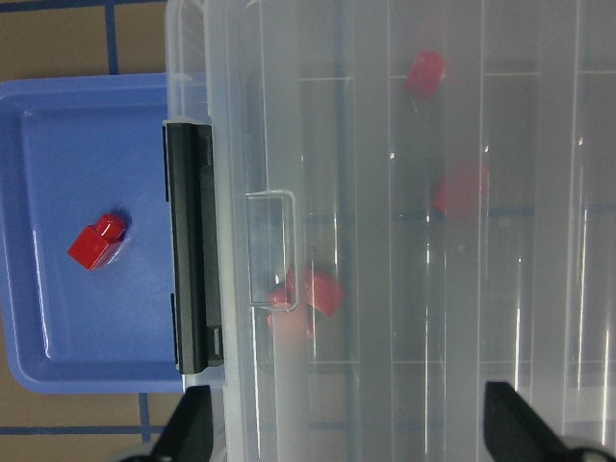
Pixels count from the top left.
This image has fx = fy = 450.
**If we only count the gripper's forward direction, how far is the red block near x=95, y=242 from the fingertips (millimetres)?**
300 millimeters

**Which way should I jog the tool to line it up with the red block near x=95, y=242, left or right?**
Left

